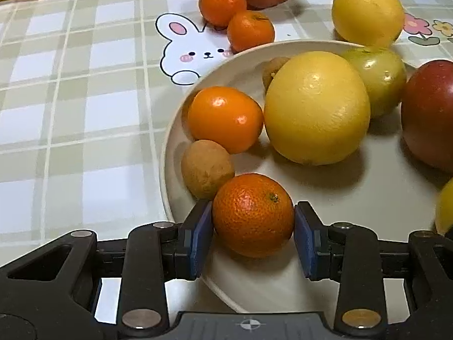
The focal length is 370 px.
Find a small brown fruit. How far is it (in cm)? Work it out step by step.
Position in the image: (206, 165)
Edge pixels: (186, 186), (223, 148)
Span in pixels = √((223 − 186)² + (186 − 148)²) = 53 px
Physical span ≈ 2.5 cm
Distance = focal length × physical span / span in pixels = 370 × 2.5 / 53 = 17.5 cm
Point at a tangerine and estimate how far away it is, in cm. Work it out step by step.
Position in the image: (253, 210)
Edge pixels: (223, 185), (283, 245)
Span in pixels = √((283 − 223)² + (245 − 185)²) = 85 px
Physical span ≈ 3.4 cm
Distance = focal length × physical span / span in pixels = 370 × 3.4 / 85 = 14.8 cm
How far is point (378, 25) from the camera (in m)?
0.259
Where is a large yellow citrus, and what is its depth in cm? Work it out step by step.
Position in the image: (317, 109)
Edge pixels: (317, 51), (317, 165)
Span in pixels = 165 − 51 = 114 px
Physical span ≈ 5.7 cm
Distance = focal length × physical span / span in pixels = 370 × 5.7 / 114 = 18.5 cm
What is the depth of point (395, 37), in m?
0.268
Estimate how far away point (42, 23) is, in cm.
28.7
